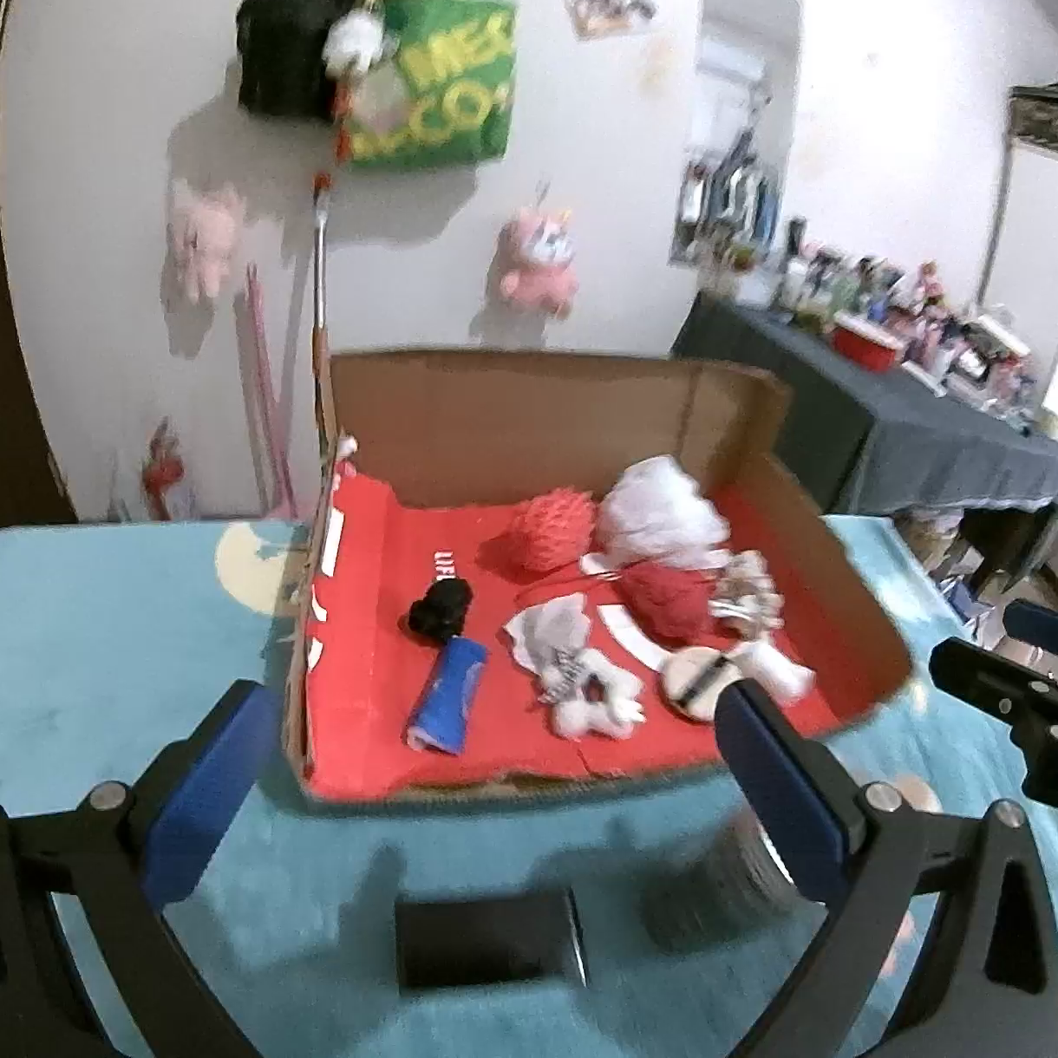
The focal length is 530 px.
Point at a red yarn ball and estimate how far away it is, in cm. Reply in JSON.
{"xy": [552, 527], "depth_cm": 35.2}
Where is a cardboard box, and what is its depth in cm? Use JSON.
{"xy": [447, 426], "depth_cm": 39.7}
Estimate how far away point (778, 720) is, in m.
0.08
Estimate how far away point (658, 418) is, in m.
0.41
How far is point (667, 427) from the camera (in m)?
0.42
